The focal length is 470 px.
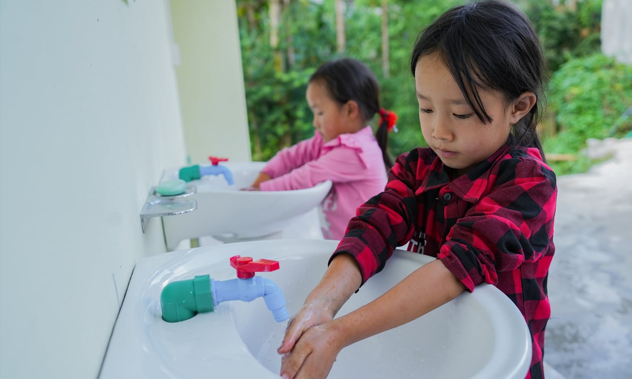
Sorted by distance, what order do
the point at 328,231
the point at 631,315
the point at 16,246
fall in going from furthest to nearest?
the point at 631,315
the point at 328,231
the point at 16,246

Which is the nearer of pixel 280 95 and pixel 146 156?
pixel 146 156

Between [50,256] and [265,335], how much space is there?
387 millimetres

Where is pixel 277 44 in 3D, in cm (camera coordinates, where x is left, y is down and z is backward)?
(36, -137, -439)

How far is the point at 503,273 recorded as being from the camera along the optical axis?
2.31ft

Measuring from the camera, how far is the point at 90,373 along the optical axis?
1.46 ft

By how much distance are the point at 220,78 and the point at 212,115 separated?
0.21 meters

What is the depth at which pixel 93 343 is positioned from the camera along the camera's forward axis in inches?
18.2

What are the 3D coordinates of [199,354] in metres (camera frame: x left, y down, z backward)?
(0.12, 0.17, -0.48)

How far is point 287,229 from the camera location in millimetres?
1556

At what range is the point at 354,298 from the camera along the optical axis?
2.52 ft

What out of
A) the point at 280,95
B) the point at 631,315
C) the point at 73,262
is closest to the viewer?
the point at 73,262

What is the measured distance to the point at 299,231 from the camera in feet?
5.49

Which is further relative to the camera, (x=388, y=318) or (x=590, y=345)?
(x=590, y=345)

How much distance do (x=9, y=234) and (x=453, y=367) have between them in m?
0.51

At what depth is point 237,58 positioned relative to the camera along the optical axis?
101 inches

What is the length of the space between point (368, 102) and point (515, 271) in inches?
37.8

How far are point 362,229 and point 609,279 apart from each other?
6.17 feet

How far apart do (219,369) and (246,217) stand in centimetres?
59

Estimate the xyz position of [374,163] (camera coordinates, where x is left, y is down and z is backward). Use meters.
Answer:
(-0.18, -0.08, -1.45)

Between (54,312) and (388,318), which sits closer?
(54,312)

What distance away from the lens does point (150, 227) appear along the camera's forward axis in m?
0.86

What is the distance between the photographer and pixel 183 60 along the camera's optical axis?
2488 mm
